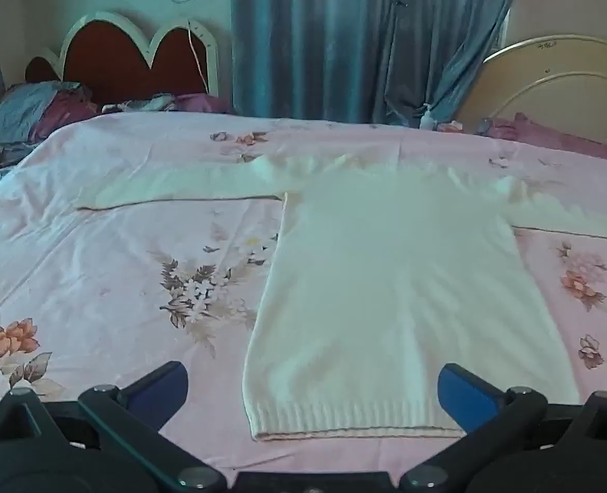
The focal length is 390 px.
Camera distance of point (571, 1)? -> 51.7 inches
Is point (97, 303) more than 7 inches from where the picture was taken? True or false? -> true
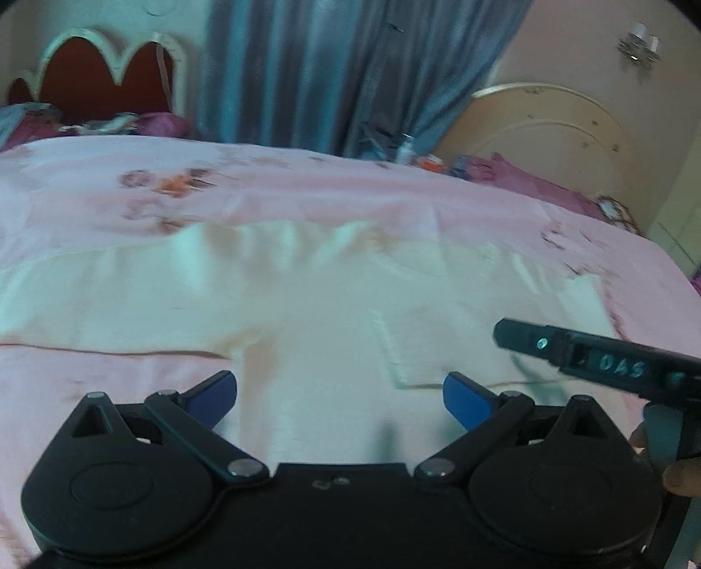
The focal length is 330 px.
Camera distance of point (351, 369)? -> 8.8 inches
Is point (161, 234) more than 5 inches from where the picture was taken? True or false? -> true
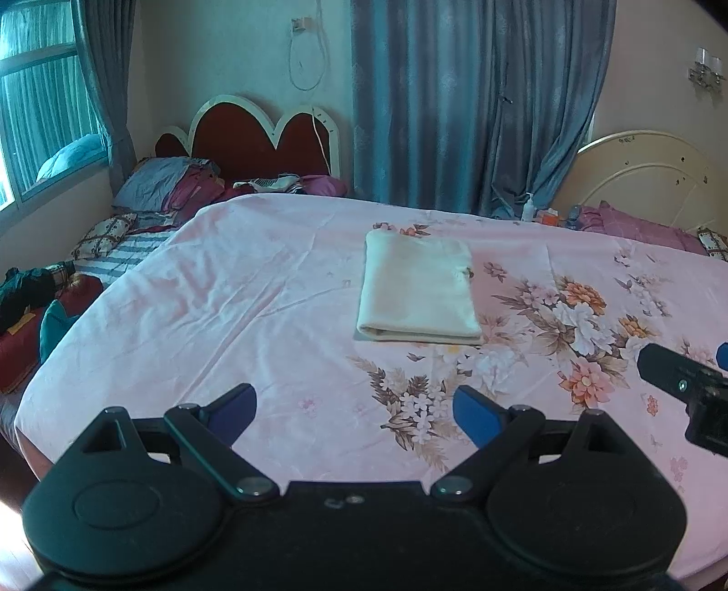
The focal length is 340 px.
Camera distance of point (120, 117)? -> 62.4 inches
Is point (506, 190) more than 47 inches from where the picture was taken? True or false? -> true
